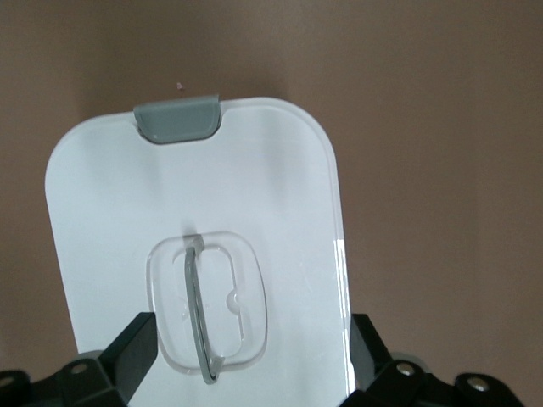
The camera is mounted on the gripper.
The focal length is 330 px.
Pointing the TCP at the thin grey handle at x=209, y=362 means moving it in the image down.
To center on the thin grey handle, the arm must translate left.
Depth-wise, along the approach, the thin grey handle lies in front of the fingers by 10.9 cm.
